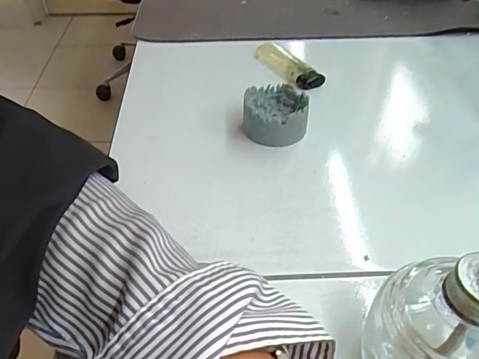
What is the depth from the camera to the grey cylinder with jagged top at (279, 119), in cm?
33.8
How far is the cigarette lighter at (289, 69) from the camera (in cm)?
40.8
